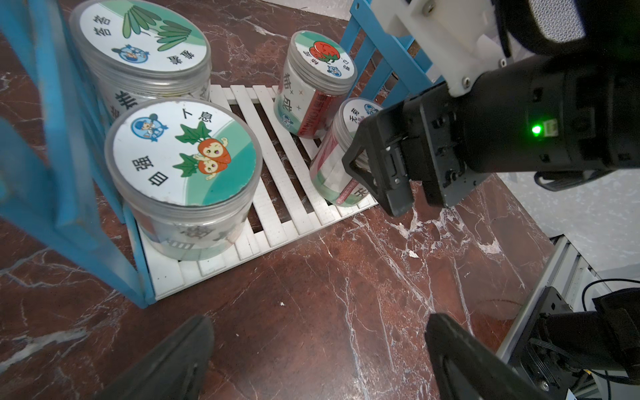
Your fingertips get to the smaller tomato jar located at (318,71) if you move the hand 0 centimeters to the right, 9 centimeters up and 21 centimeters forward.
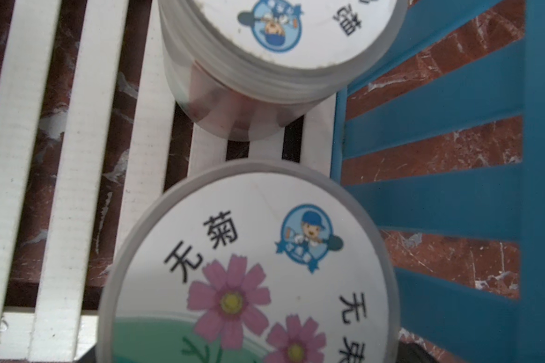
Your fingertips get to the pink-flower lid located at (251,306) if you move the hand 0 centimeters to the left, 2 centimeters up and 0 centimeters back.
